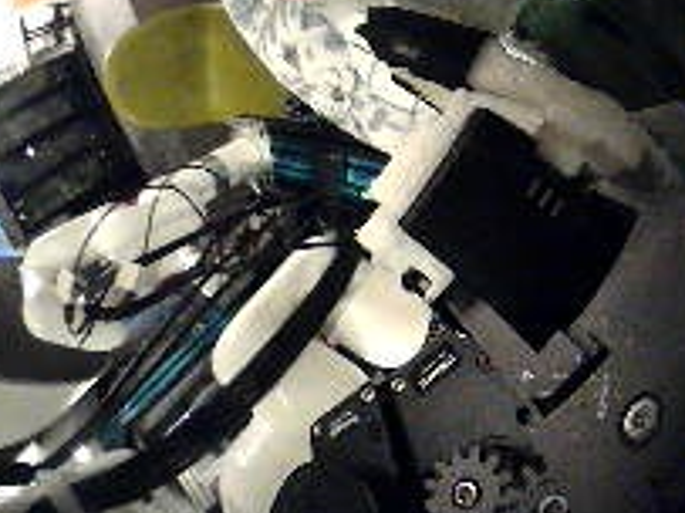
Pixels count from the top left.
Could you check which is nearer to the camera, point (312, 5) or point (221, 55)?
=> point (312, 5)
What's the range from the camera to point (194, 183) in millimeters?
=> roughly 464mm
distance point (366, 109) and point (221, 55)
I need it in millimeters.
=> roughly 835mm
